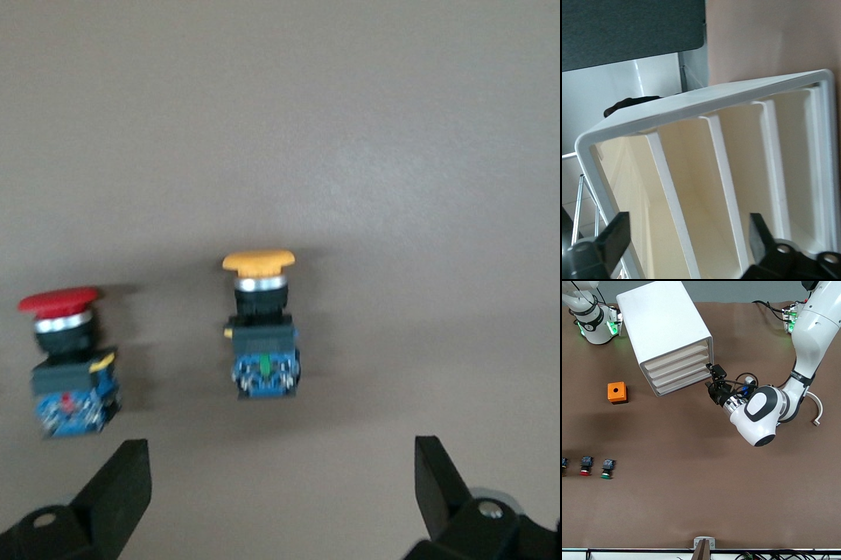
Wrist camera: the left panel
Before grasping the red-capped button @ (66, 362), should you move the gripper right?
=> No
Can you tell me how I should move the hand, sideways, vertically and forward or back, to get to the yellow button @ (263, 332), in cm? No need to be exact.
=> 1 centimeter to the left, then 2 centimeters up, then 9 centimeters forward
How far forward, along the gripper's axis, is the red-capped button @ (66, 362) from the tips of the jaws, in cm? No need to be exact.
=> 9 centimeters
